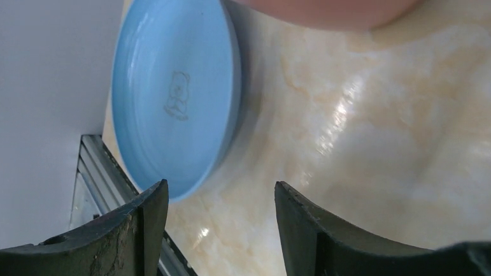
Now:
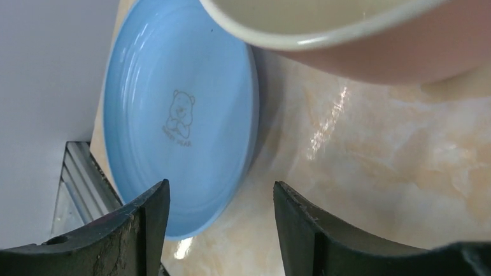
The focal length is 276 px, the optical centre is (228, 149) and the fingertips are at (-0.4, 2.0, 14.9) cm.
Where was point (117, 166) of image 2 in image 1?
[126, 150]
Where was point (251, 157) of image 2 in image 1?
[236, 122]
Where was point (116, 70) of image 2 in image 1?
[122, 58]
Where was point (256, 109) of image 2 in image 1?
[238, 75]
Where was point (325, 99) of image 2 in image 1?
[295, 61]
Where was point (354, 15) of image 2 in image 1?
out of view
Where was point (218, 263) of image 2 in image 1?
[214, 223]
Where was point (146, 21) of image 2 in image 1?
[147, 10]
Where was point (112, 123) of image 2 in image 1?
[120, 108]
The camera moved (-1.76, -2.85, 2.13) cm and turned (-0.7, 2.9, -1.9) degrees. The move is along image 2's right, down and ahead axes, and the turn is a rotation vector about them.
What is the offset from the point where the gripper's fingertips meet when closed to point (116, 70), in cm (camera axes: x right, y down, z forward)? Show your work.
Same point in image 1: (122, 58)
Lens distortion: small
Without the rotation = (122, 58) rotated by (0.7, -2.9, 1.9) degrees = (108, 49)
Parallax in y = 49 − 70 = -21 px
Pixels from centre = 49 − 149 = -100 px
Depth = (focal length × move down − pixels from centre × move ahead) ÷ parallax = (276 × (-2.85) − (-100) × 2.13) ÷ (-21) = (-786.6 − (-213)) ÷ (-21) = -573.6 ÷ (-21) = 27.3 cm
Right of the camera = (x − centre x) × depth ÷ focal length = (116 − 228) × 27.3 ÷ 276 = -11.1 cm
Down from the camera = (y − centre y) × depth ÷ focal length = (70 − 149) × 27.3 ÷ 276 = -7.8 cm
From the fingertips = (right, down, depth) − fingertips = (-11.1, -7.8, 27.3) − (-0.4, 2.0, 14.9) = (-10.7, -9.8, 12.4) cm
Would the fingertips close on that exact spot? no
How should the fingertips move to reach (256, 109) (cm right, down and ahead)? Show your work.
Same point in image 1: (238, 75)
Lens distortion: small
Without the rotation = (238, 75) rotated by (0.7, -2.9, 1.9) degrees = (227, 72)
Parallax in y = 72 − 109 = -37 px
Pixels from centre = 72 − 149 = -77 px
Depth = (focal length × move down − pixels from centre × move ahead) ÷ parallax = (276 × (-2.85) − (-77) × 2.13) ÷ (-37) = (-786.6 − (-164.01)) ÷ (-37) = -622.59 ÷ (-37) = 16.8 cm
Right of the camera = (x − centre x) × depth ÷ focal length = (256 − 228) × 16.8 ÷ 276 = 1.7 cm
Down from the camera = (y − centre y) × depth ÷ focal length = (109 − 149) × 16.8 ÷ 276 = -2.4 cm
From the fingertips = (right, down, depth) − fingertips = (1.7, -2.4, 16.8) − (-0.4, 2.0, 14.9) = (2.1, -4.4, 1.9) cm
Would the fingertips close on that exact spot? no
